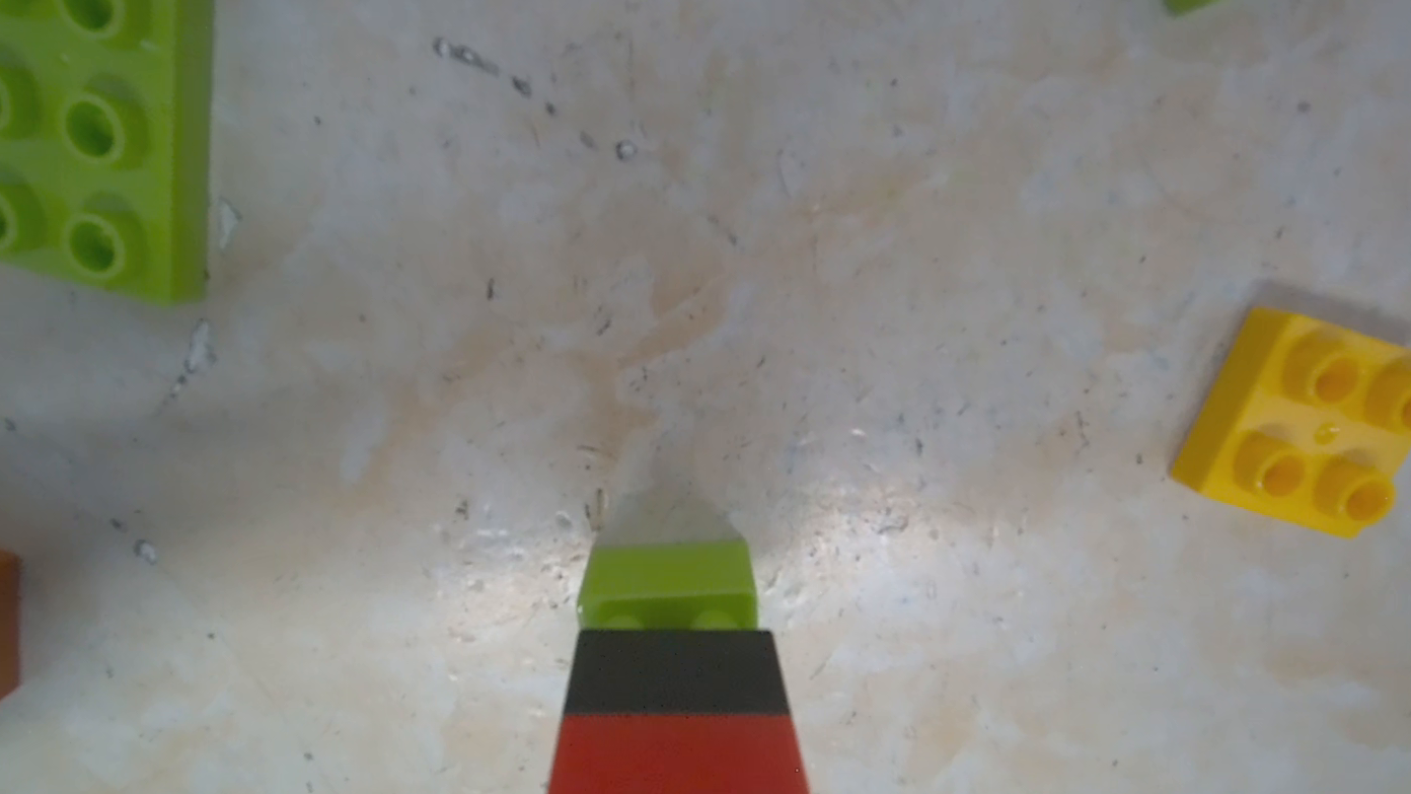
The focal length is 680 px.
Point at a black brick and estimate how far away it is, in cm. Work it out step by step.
Position in the image: (678, 669)
Endpoints: (570, 673), (780, 671)
Size in pixels = √((780 − 570)² + (673 − 671)²) = 210 px
Actual size ≈ 2.9 cm
Depth = focal length × actual size / size in pixels = 680 × 2.9 / 210 = 9.4 cm
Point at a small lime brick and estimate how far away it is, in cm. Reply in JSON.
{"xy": [665, 584], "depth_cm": 11.7}
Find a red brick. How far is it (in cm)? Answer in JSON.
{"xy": [678, 781], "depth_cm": 7.7}
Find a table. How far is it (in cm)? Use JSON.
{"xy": [884, 167], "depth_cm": 11.5}
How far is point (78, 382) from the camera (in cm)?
12.7
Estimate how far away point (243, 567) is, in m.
0.138
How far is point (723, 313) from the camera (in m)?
0.123
